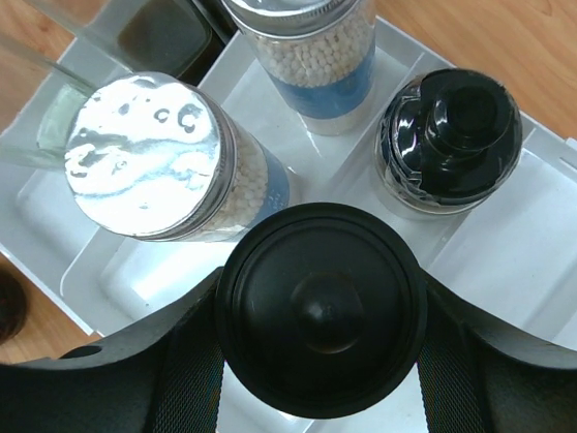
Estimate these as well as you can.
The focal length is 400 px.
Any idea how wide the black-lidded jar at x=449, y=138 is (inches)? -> 2 in
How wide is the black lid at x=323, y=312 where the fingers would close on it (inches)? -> 2 in
